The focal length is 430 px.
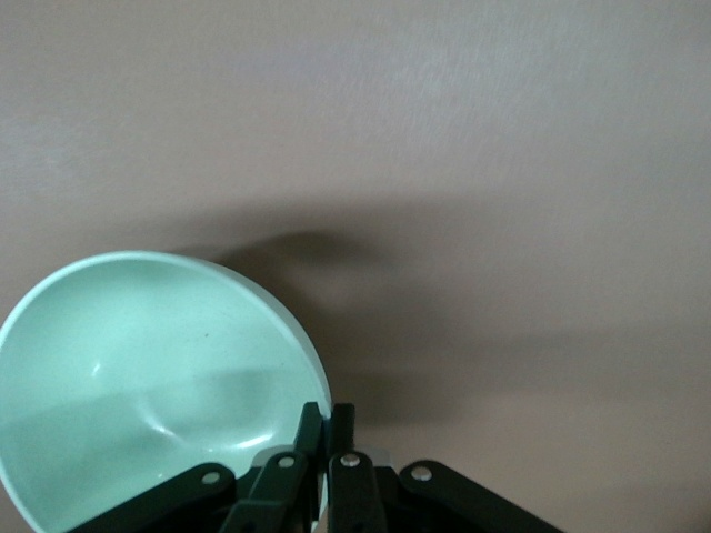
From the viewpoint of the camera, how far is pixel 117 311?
173 mm

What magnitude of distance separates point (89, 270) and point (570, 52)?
198 millimetres

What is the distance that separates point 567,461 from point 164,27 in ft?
0.886

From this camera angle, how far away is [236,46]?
17.4 centimetres

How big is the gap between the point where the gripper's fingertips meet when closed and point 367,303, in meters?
0.058

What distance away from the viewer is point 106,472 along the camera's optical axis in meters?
0.182

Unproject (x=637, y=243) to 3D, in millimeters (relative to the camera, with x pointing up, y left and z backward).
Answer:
(10, -119, -182)

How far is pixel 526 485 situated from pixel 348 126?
19.6 centimetres

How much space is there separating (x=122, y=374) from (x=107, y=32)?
0.476 feet

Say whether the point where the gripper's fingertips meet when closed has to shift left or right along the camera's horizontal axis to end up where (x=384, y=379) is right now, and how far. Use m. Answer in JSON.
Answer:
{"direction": "right", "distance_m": 0.024}

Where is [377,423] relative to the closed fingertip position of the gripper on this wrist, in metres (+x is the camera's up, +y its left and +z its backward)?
(-0.018, -0.020, -0.051)

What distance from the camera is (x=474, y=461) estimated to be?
21.6 centimetres

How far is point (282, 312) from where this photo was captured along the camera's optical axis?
0.516 feet

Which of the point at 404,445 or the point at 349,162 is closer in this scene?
the point at 349,162

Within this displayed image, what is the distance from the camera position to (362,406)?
21.3 cm

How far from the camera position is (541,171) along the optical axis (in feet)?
0.581

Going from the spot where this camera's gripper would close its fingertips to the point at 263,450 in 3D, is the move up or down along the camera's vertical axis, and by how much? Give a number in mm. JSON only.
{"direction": "down", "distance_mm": 22}

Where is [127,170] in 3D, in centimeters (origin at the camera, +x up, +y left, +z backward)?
(4.4, 10.3, -19.1)

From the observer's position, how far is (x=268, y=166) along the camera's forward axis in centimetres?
18.5

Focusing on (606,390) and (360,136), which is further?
(606,390)

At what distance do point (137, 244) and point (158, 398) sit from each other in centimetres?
7.2

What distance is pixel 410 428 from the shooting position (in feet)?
0.702

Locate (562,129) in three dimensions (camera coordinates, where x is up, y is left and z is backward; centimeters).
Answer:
(5.6, -8.2, -17.2)

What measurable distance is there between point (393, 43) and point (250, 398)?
162 mm

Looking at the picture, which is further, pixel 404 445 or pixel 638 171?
pixel 404 445
